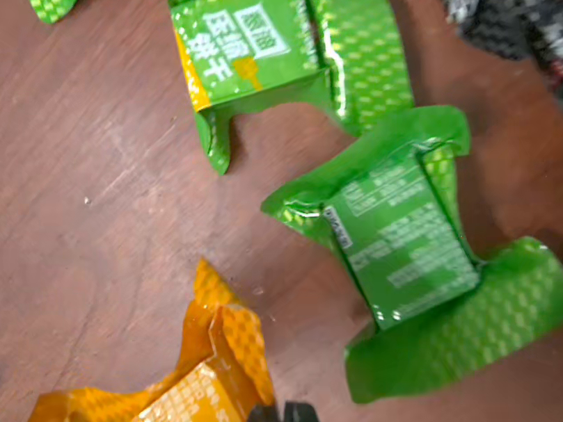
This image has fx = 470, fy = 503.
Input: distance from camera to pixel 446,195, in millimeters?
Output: 137 mm
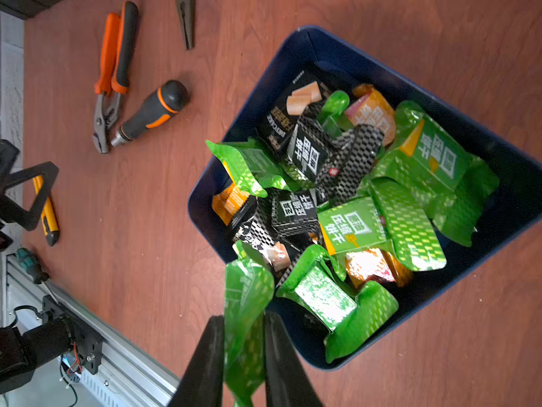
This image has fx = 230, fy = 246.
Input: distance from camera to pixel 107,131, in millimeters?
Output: 336 mm
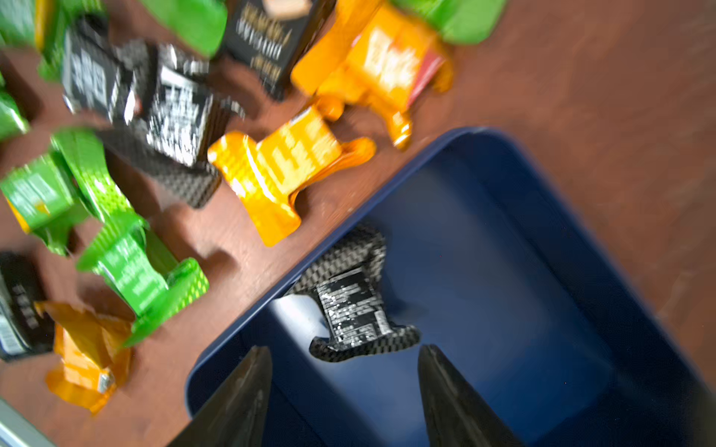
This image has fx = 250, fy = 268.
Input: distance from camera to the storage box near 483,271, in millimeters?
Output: 156 mm
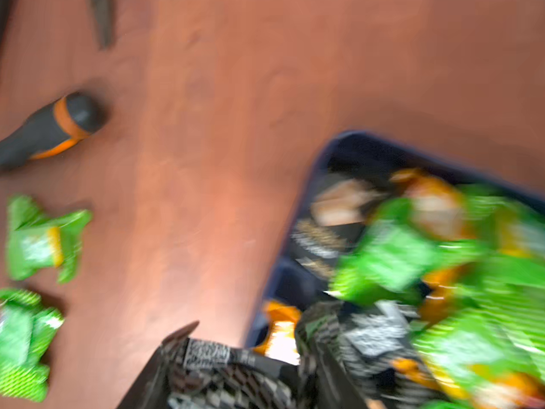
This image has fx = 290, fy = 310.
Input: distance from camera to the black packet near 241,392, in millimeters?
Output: 76 mm
